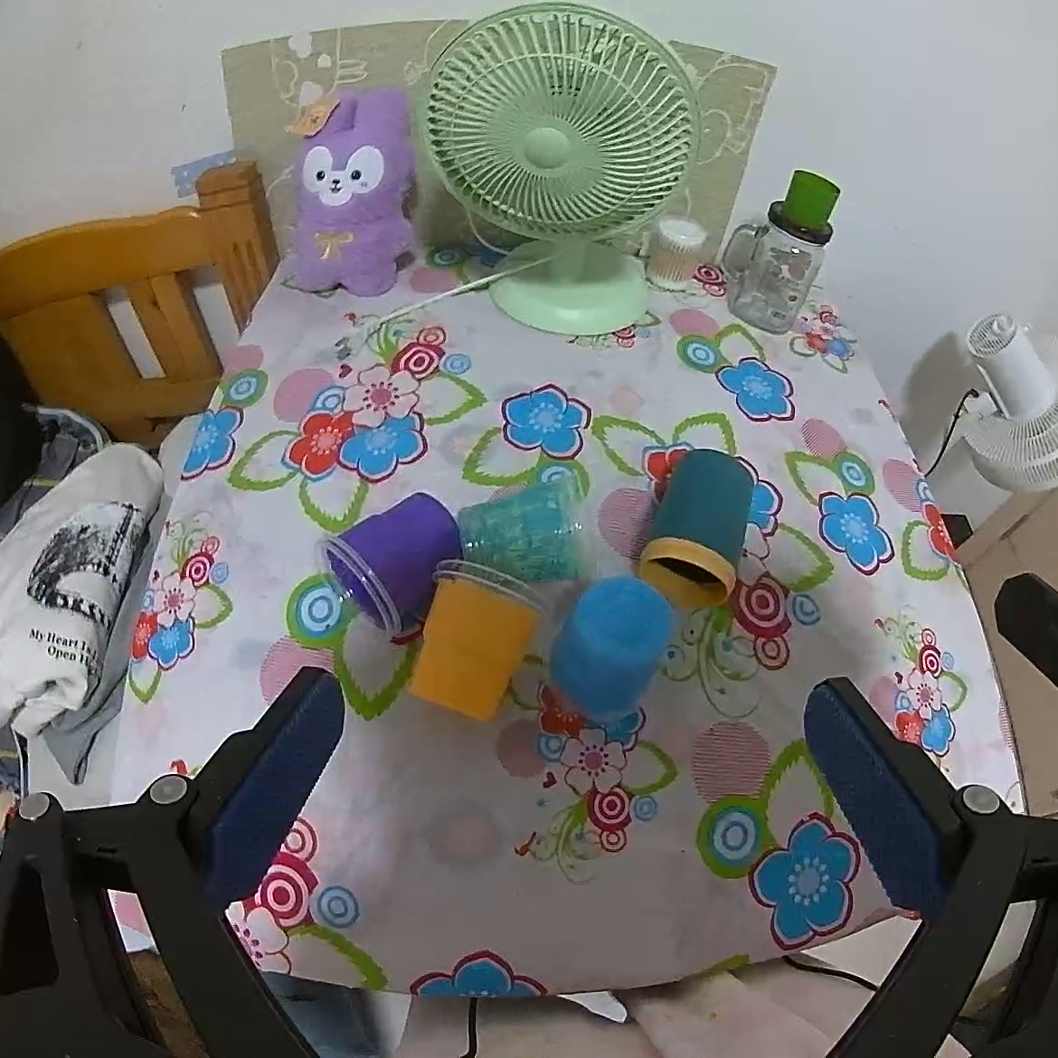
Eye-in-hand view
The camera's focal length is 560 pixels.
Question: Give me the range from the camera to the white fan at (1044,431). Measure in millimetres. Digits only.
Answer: 596

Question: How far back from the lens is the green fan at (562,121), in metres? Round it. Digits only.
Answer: 0.32

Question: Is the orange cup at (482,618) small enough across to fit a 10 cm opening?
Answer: Yes

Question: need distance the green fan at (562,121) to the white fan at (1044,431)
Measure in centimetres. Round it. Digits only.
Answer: 78

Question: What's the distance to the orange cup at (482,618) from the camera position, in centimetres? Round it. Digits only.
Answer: 30

